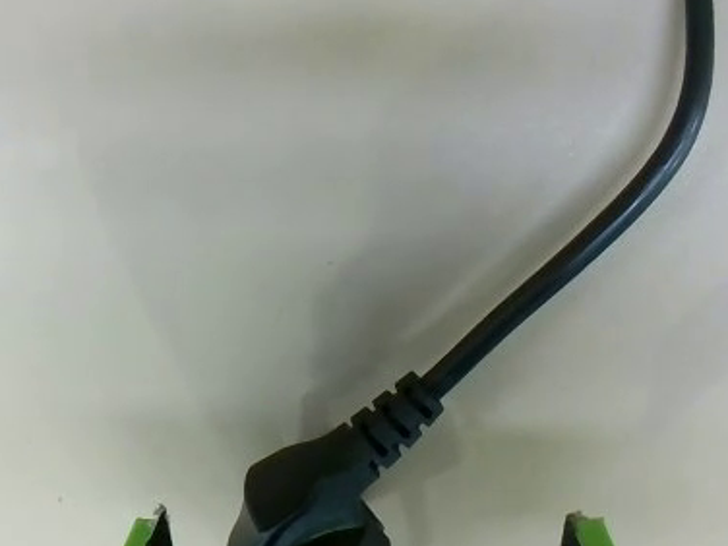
Query: Tell me which of point <593, 35> and point <279, 382> sits nearer to the lens.
Result: point <593, 35>
Query: how far away is point <548, 485> from the camera in this shot
Measure in inches.
Result: 6.9
Query: When you look at this picture and think about how far things are from the camera, which would you say is nearer, point <539, 16> or point <198, 248>?
Result: point <539, 16>
Query: Could you work out the distance between point <539, 16> and point <593, 35>? Measure in inches.
Result: 0.5
Query: Work out how far point <268, 463> is from the camera's viewpoint. Measure in inches.
Result: 6.5
Query: How much distance separates the camera from point <475, 43>? Measure in inches.
Result: 6.0
Query: What's the length of the vector from point <268, 463> to point <279, 382>? Measure in inches.
Result: 0.9
Query: Can you measure point <475, 43> to point <198, 248>? Measure in inches.
Result: 3.3
